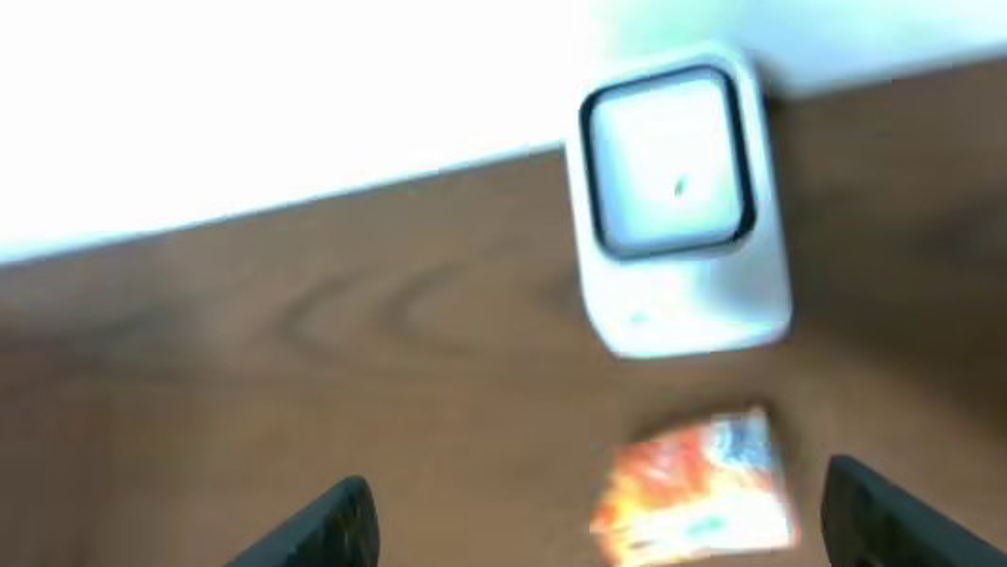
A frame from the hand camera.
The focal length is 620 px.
The small orange packet at pixel (698, 492) is roughly 61 millimetres across.
The overall length of the small orange packet at pixel (698, 492) works out to 93 millimetres.
The camera sees the white barcode scanner at pixel (682, 199) at a depth of 272 millimetres.
